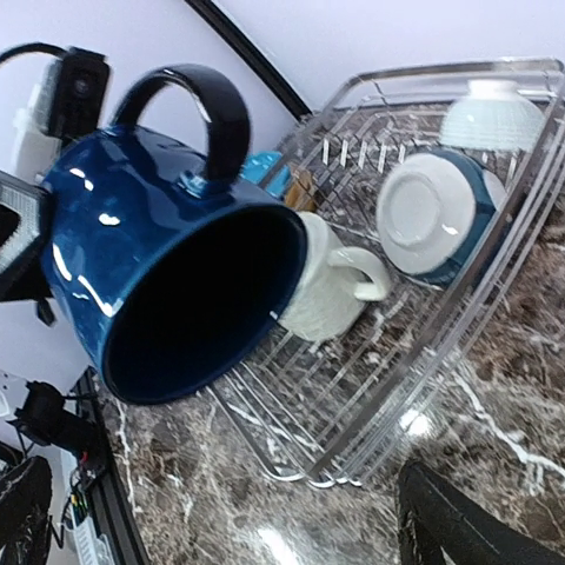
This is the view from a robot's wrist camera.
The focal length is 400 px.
Please report the left/right offset of the dark blue mug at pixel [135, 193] from the gripper.
=> left by 2.8 centimeters
how far do the fingers have to go forward to get to the dark blue mug
=> ~5.9 centimeters
Is the rack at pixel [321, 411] sitting left or right of the fingertips?
=> right
